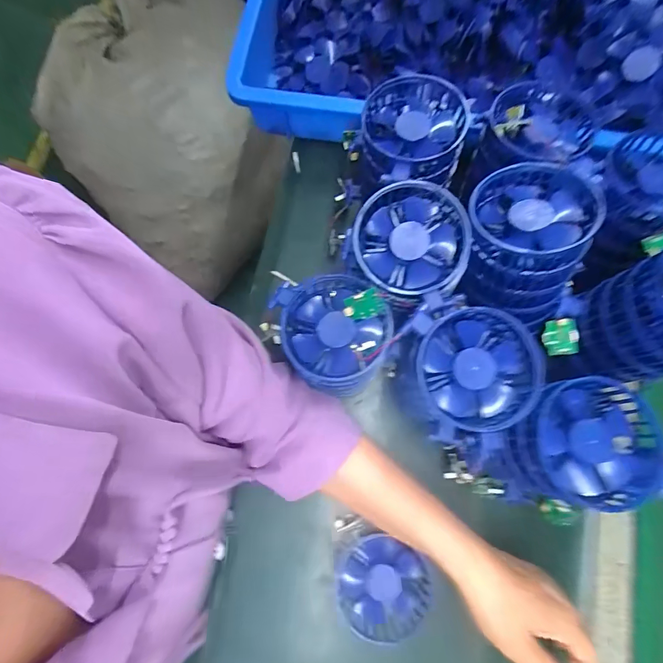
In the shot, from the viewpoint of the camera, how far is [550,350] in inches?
13.62

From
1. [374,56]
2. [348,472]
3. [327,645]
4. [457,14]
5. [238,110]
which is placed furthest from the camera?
[238,110]

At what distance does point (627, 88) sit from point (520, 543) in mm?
477

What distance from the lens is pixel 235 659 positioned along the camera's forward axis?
378 mm

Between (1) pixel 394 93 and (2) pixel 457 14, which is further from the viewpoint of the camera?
(2) pixel 457 14

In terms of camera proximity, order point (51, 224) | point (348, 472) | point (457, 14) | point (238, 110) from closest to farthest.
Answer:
point (51, 224), point (348, 472), point (457, 14), point (238, 110)

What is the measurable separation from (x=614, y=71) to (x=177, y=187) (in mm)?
967

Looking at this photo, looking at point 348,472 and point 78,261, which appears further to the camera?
point 348,472

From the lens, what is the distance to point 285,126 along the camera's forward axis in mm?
487

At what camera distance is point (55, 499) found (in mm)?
160

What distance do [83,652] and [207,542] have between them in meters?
0.12

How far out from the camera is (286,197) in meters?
0.57

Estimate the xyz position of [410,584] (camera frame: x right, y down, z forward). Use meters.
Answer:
(0.074, 0.237, 0.365)

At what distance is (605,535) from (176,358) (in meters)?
0.44

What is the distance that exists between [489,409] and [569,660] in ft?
0.68

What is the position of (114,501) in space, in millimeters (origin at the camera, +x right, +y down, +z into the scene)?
(-112, 88, 202)

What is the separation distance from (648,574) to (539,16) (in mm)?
670

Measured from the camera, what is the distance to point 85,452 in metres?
0.18

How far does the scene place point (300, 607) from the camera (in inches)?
15.46

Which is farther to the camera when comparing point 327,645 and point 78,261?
point 327,645

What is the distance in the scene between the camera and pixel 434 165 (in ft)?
1.12

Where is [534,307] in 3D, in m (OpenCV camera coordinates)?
(0.173, -0.020, 0.331)

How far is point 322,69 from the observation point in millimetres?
465
